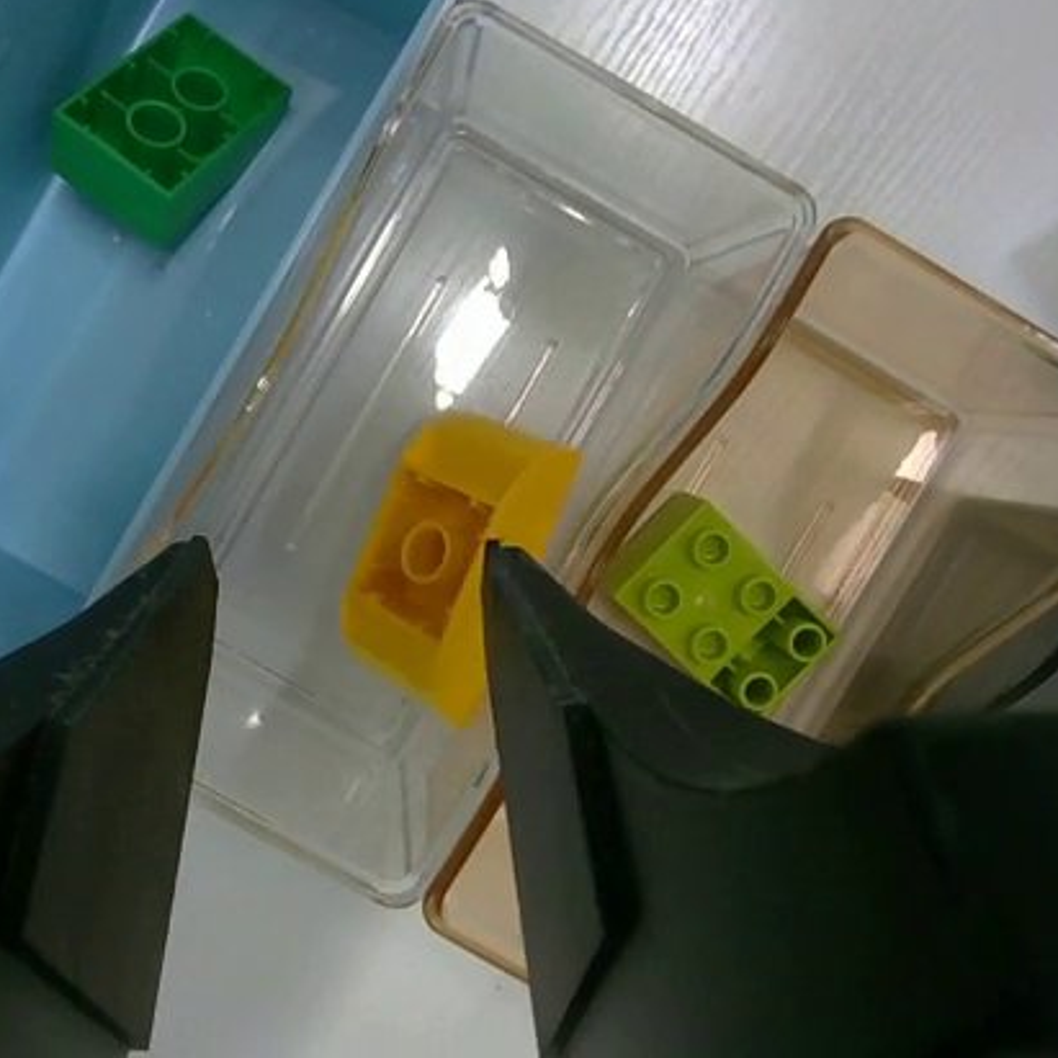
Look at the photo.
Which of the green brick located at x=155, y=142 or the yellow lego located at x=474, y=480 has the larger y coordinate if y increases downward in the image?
the yellow lego

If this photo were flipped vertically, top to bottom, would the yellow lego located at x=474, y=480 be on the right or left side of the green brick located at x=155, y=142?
right

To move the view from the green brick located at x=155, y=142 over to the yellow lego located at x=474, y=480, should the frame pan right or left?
right

